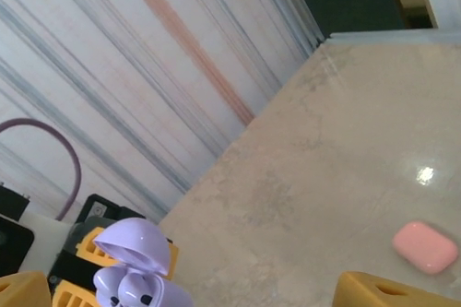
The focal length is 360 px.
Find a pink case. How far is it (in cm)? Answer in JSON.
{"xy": [426, 247], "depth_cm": 38.9}
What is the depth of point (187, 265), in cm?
64.0
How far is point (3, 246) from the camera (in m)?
0.198
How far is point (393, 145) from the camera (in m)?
0.529
